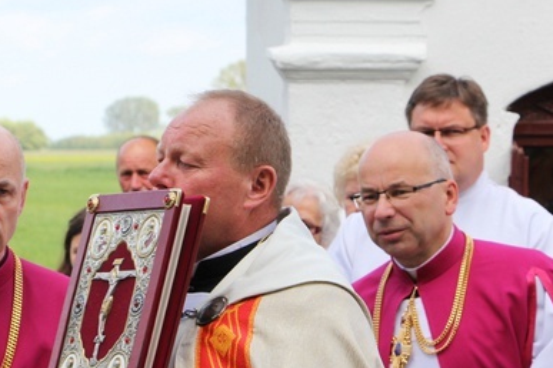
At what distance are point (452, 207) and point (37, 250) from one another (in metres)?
11.2

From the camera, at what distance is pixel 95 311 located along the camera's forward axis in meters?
3.68

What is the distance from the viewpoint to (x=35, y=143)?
667 inches

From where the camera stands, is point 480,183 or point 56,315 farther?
point 480,183

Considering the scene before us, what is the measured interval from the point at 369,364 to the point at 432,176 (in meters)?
1.13

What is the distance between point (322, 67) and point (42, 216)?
30.9 feet

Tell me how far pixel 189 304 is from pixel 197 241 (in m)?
0.26

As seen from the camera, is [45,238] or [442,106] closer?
[442,106]

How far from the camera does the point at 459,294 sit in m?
4.60

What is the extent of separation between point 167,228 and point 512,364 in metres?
1.43

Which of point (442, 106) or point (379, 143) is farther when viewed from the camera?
point (442, 106)

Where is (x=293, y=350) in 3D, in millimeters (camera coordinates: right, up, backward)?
(37, -359, -3483)

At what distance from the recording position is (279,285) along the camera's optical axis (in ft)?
11.7

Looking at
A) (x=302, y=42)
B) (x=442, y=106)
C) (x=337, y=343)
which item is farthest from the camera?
(x=302, y=42)

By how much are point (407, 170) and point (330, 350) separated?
1129 millimetres

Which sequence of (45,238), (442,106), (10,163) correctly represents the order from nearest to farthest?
(10,163) → (442,106) → (45,238)

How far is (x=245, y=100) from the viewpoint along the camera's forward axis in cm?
371

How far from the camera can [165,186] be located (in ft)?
11.9

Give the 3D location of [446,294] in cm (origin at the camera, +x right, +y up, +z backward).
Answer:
(48, -32, -462)

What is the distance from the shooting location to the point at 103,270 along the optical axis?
3.69 meters

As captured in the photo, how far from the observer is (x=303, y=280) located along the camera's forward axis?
3581mm

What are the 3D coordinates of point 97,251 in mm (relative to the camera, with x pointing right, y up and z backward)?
(-414, -157, -3734)

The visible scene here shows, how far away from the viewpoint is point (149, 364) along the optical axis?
345 centimetres
